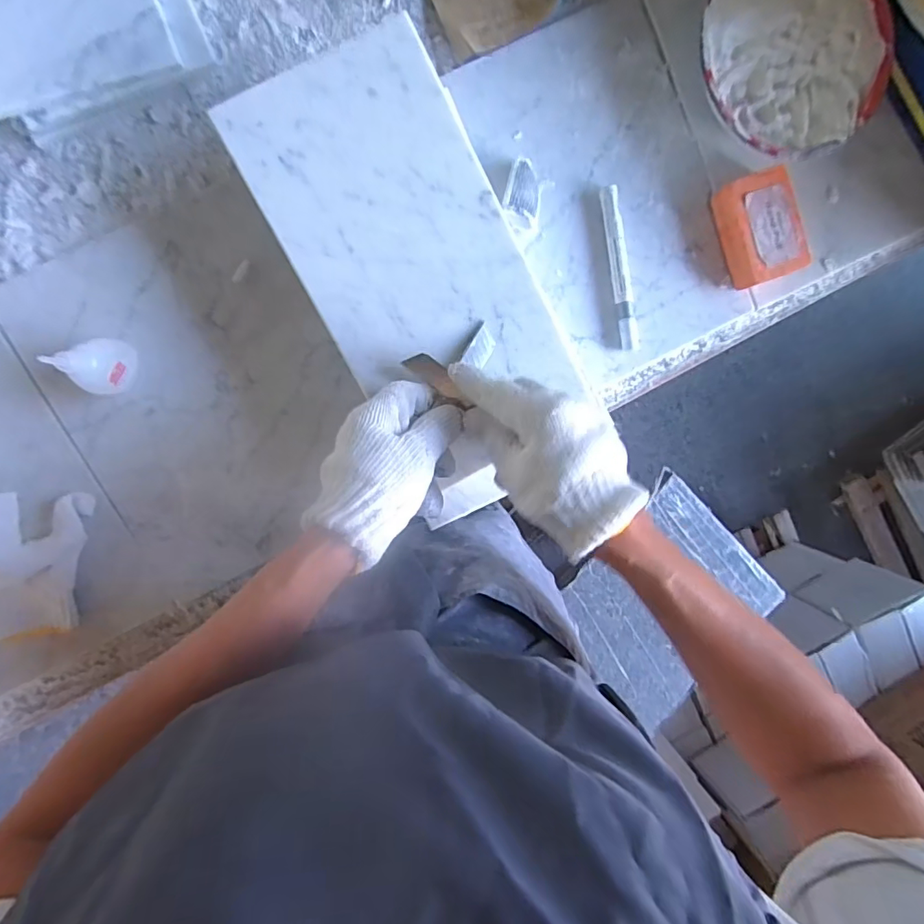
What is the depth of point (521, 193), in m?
0.438
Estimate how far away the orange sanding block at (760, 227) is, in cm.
47.0
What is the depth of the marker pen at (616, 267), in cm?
46.7
